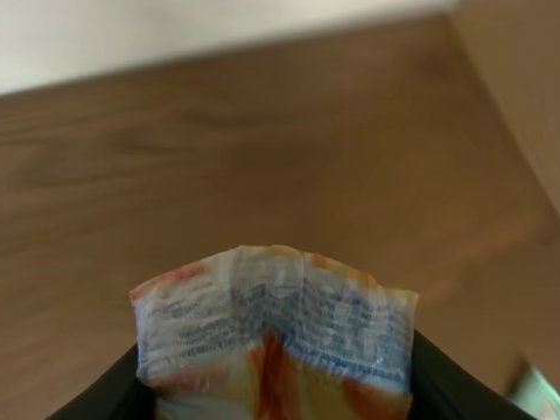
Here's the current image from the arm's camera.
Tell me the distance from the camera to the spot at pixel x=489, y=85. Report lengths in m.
Approximately 0.519m

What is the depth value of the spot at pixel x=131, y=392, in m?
Approximately 0.062m

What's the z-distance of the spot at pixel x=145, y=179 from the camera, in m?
Approximately 0.379m

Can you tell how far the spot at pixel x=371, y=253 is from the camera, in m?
Approximately 0.414m

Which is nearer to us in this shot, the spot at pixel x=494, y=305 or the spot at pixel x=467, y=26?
The spot at pixel x=494, y=305

